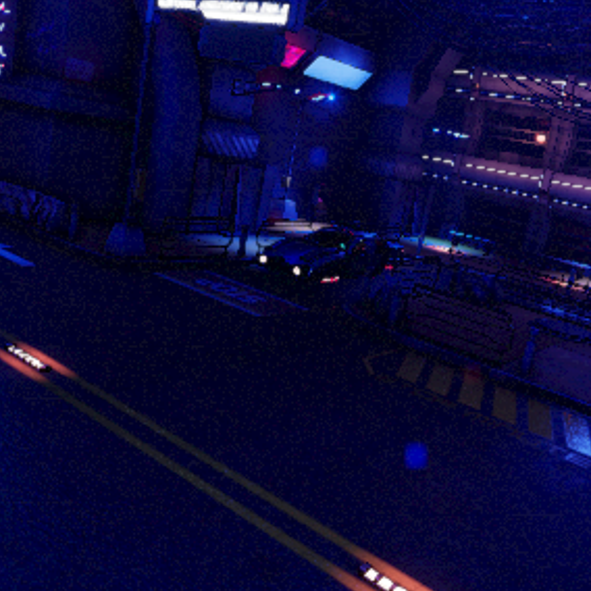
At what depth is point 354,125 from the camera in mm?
35543

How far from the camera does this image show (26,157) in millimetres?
23098

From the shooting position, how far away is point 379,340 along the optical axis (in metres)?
15.8

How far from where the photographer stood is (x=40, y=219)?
2116 centimetres

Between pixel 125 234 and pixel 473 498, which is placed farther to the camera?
pixel 125 234

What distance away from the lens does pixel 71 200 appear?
76.2 ft

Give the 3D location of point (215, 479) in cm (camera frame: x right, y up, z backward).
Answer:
(-96, -232, -858)

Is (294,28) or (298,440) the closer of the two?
(298,440)

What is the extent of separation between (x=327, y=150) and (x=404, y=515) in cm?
2806

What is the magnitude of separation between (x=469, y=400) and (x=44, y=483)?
7.85 m

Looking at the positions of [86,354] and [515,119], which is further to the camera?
[515,119]

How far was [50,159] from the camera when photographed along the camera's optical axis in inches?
877

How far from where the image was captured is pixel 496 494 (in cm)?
922

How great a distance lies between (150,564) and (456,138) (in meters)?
33.3

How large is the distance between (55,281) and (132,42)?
11.3 m

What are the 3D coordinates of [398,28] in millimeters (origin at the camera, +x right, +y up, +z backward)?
(5316, 13469, -32916)

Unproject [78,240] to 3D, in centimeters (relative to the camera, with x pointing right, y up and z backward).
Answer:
(-622, 163, -2016)

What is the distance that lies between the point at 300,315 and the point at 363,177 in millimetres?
19004

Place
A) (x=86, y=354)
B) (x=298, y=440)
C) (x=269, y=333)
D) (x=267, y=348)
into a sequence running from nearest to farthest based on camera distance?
1. (x=298, y=440)
2. (x=86, y=354)
3. (x=267, y=348)
4. (x=269, y=333)

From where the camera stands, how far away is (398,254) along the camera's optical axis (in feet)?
73.3

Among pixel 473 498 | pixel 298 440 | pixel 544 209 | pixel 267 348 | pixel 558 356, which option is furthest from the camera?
pixel 544 209

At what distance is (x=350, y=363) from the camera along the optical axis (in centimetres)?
1382

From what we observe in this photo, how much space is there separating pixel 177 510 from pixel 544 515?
4863 mm
